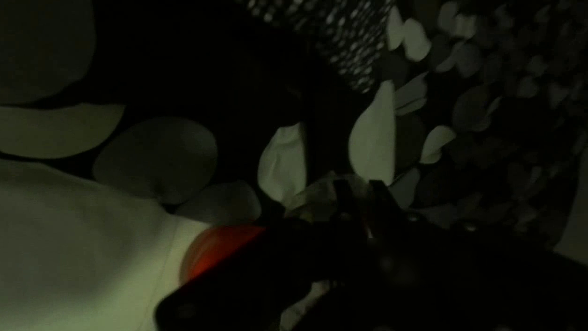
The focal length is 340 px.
The estimated depth of the spot at pixel <439, 155> from the camera is 55 cm.
The front-to-back separation from the spot at pixel <292, 164> back to the spot at pixel <467, 64> is 17 cm.
The straight-line distance between the spot at pixel <292, 164> and the spot at pixel <439, 155> is 30 cm.
Looking through the camera, the spot at pixel <264, 11> is about 19 cm away.
Of the spot at pixel <321, 18> and the spot at pixel <156, 117>, the camera is closer to the spot at pixel <321, 18>.
